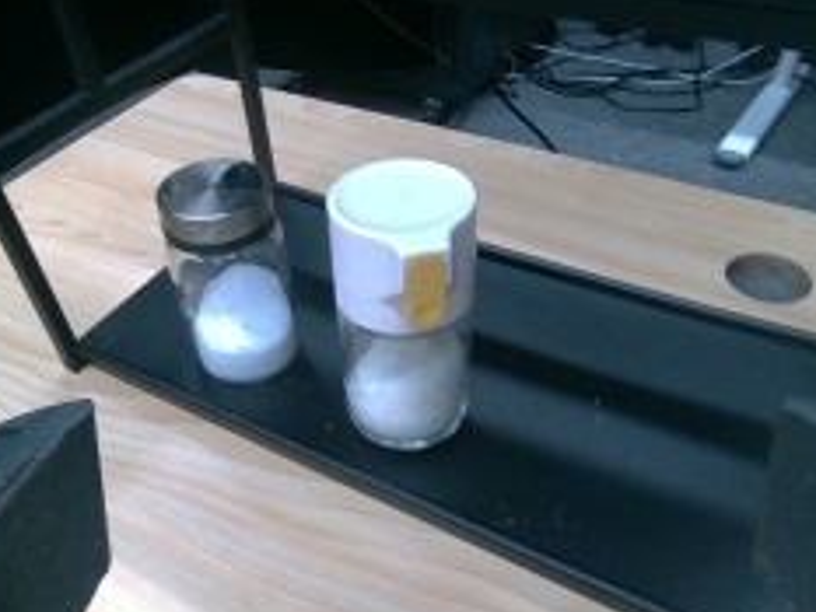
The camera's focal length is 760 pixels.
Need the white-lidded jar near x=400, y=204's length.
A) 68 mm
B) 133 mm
B
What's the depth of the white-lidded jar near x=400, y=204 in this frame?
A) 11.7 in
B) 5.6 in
A
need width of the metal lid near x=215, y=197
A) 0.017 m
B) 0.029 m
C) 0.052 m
C
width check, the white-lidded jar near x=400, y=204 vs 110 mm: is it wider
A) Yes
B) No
B
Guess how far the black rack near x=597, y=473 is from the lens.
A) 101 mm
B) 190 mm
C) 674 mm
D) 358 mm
D
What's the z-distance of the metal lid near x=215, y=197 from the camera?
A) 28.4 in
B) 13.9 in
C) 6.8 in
B
